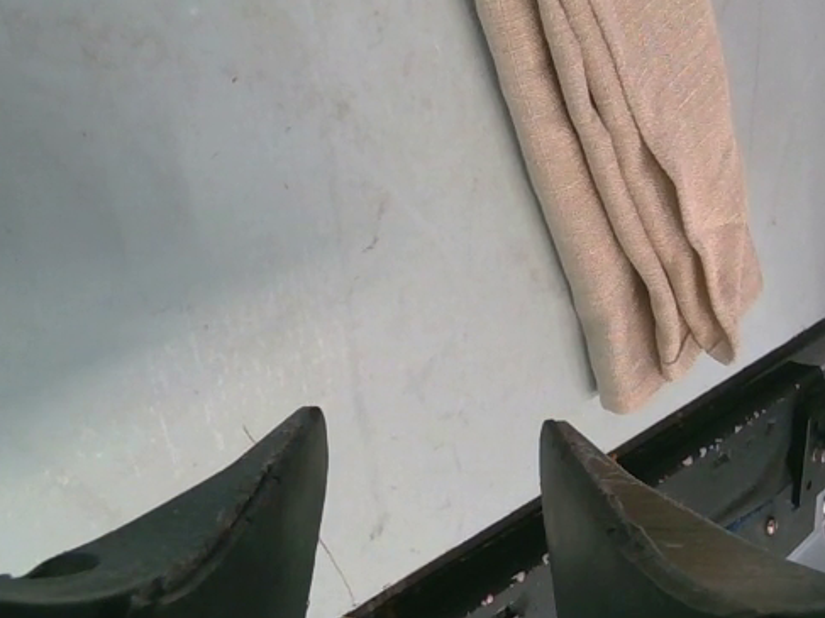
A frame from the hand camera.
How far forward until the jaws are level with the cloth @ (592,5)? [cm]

13.6 cm

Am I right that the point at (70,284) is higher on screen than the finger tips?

Yes

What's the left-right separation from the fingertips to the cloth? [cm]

Right: 4.8 cm

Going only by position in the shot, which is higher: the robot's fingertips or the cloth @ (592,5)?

The cloth @ (592,5)

